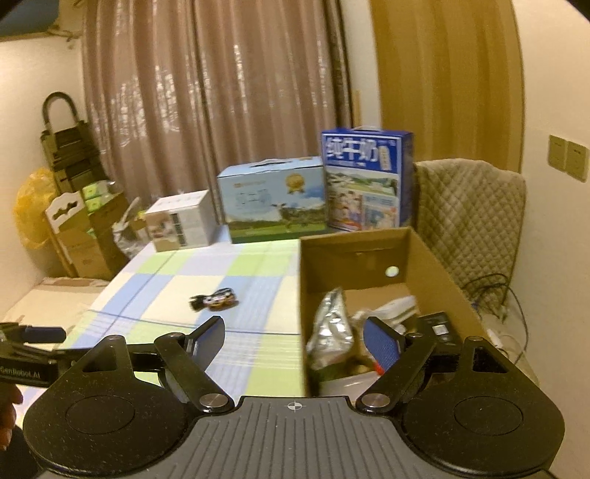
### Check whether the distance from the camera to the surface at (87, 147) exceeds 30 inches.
Yes.

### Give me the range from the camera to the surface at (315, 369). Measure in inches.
13 inches.

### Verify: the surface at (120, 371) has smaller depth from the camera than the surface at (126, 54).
Yes.

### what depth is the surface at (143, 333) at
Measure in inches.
19 inches.

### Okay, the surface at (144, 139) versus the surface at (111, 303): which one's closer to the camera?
The surface at (111, 303).

